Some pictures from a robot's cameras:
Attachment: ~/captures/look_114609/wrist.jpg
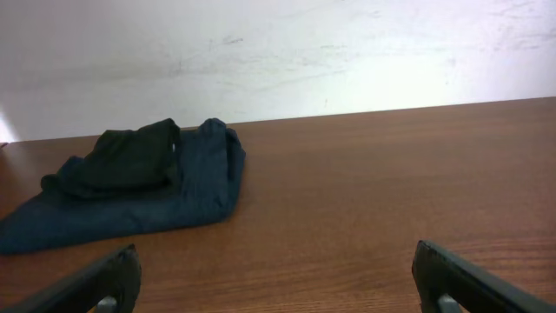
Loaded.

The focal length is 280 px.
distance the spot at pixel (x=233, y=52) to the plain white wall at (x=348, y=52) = 23.2 centimeters.
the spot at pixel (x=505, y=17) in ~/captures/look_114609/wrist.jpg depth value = 55.1 centimeters.
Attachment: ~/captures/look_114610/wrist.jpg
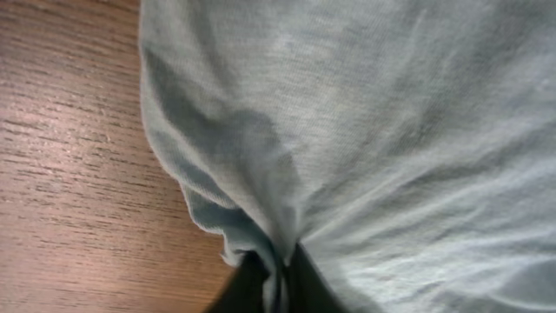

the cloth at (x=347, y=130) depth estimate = 7.5 centimeters.
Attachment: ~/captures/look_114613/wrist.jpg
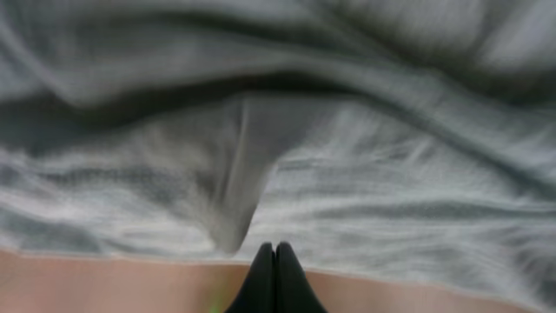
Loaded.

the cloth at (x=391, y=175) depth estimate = 10.0 centimeters.
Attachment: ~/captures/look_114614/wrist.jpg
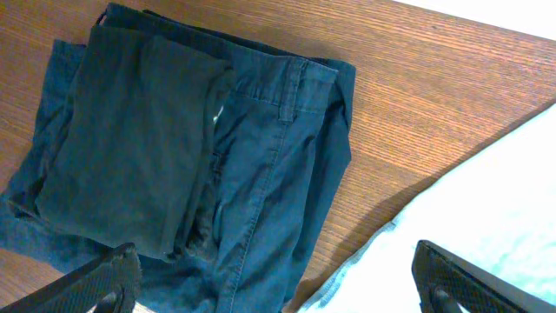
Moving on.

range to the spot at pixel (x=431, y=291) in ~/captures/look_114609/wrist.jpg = 8.5 centimeters.
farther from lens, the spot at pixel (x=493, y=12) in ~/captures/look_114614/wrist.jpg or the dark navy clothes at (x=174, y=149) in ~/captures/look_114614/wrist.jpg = The spot at pixel (x=493, y=12) in ~/captures/look_114614/wrist.jpg.
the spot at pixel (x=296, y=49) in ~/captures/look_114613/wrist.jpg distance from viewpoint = 7.4 centimeters.
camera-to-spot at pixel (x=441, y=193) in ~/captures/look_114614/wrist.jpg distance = 24.3 centimeters.
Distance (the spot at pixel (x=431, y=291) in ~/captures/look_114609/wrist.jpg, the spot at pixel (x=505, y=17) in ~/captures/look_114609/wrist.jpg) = 69.0 centimeters.
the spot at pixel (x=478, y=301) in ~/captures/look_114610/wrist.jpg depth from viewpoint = 11.8 centimeters.
